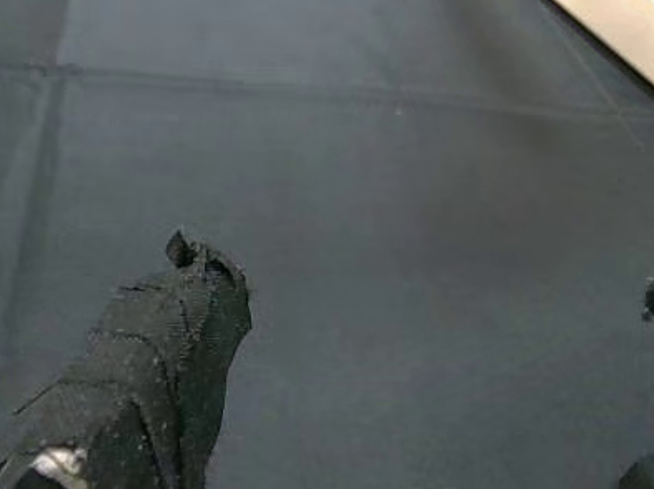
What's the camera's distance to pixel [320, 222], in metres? 0.206
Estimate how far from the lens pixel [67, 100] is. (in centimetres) 22.3
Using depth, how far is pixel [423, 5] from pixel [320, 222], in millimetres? 161
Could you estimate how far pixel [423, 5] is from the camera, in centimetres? 31.6
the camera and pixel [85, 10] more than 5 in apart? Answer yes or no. yes
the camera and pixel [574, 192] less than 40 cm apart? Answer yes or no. yes
